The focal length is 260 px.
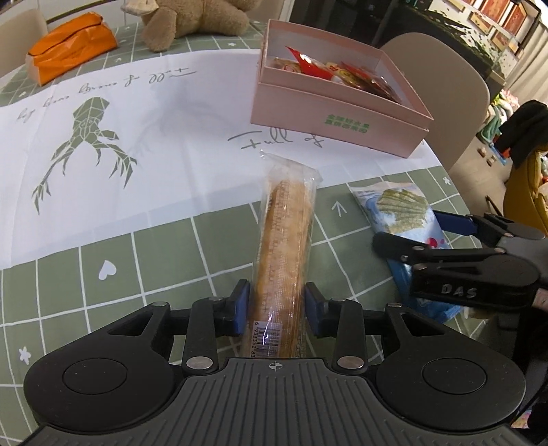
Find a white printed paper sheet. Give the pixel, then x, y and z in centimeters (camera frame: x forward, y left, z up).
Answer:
(137, 113), at (23.2, 14.9, 12.3)

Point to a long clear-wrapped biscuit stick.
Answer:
[286,236]

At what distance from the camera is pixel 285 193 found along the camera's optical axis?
160 mm

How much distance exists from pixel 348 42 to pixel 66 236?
445mm

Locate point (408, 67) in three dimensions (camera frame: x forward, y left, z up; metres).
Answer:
(0.578, -0.398, 0.472)

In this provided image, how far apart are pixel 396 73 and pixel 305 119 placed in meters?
0.19

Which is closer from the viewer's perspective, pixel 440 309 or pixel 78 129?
pixel 440 309

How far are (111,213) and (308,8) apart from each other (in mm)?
3247

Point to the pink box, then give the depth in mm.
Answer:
(342, 113), 238 mm

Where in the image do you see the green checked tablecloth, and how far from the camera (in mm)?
(164, 260), 168 mm

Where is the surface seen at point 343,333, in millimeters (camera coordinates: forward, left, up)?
(75, -22, -34)

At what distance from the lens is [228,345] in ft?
0.46

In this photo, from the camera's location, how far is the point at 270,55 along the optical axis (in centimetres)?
34.1

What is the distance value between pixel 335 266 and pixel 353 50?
1.159 feet

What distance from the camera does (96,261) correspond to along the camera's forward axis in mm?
154

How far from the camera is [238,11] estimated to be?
13.19 inches

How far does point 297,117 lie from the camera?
24.4 centimetres

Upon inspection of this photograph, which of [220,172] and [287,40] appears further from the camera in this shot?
[287,40]

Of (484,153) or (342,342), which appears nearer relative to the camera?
(342,342)

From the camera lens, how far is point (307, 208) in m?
0.16

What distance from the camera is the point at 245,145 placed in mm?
236
